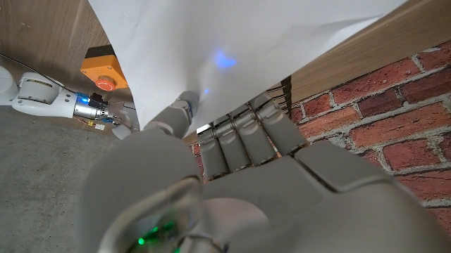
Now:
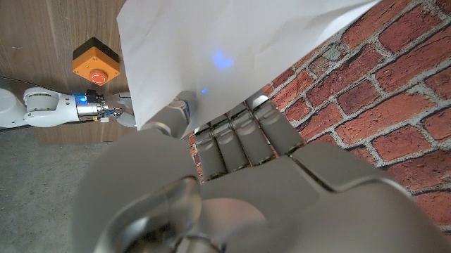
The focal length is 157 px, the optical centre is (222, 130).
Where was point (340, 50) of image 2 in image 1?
[345, 143]
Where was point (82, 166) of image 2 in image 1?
[49, 150]
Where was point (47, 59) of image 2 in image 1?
[56, 45]
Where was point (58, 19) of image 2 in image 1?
[86, 18]
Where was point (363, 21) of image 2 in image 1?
[373, 127]
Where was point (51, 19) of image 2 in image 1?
[77, 15]
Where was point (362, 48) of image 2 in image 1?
[366, 151]
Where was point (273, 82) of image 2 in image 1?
hidden
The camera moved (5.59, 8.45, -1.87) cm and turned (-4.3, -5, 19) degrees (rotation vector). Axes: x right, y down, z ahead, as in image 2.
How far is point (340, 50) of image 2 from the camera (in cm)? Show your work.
Match in image 1: (345, 143)
Lens distortion: small, but non-square pixels can throw off triangulation
Estimated depth ≈ 45.5 cm
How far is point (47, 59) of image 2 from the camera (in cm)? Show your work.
Match in image 1: (56, 45)
Lens distortion: small, but non-square pixels can throw off triangulation
Estimated depth ≈ 37.9 cm
